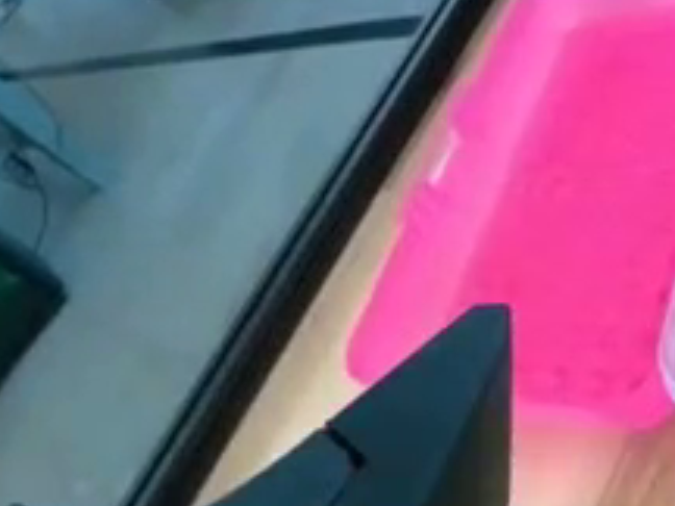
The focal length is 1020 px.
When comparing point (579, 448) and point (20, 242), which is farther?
point (20, 242)

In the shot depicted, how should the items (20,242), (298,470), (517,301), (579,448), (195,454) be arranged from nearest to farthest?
(298,470) < (579,448) < (517,301) < (195,454) < (20,242)

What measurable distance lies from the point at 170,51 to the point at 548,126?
10.505 ft

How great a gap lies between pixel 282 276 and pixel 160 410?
5.845 ft

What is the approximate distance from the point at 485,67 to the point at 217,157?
2.363 metres

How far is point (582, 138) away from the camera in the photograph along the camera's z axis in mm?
410

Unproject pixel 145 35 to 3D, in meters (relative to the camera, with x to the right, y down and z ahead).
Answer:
(-0.666, -0.779, 3.745)

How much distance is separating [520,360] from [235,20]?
3.041 m

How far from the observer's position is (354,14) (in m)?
2.737

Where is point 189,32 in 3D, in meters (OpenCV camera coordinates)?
(-0.481, -0.741, 3.491)

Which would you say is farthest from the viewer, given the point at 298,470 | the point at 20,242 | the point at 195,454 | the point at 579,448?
the point at 20,242

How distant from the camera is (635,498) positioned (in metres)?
0.303

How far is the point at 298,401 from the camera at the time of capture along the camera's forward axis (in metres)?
0.448

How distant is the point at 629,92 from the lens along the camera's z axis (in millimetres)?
407

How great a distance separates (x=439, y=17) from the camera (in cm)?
52.9

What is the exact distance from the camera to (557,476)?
328 mm

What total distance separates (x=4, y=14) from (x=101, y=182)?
163.7 centimetres

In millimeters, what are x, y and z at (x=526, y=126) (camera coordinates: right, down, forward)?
(83, -55, 434)

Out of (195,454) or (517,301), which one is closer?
(517,301)

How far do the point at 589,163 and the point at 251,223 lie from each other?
205.7 cm

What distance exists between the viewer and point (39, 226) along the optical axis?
3175 mm

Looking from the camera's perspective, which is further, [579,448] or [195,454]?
[195,454]

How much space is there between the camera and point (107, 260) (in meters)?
2.827
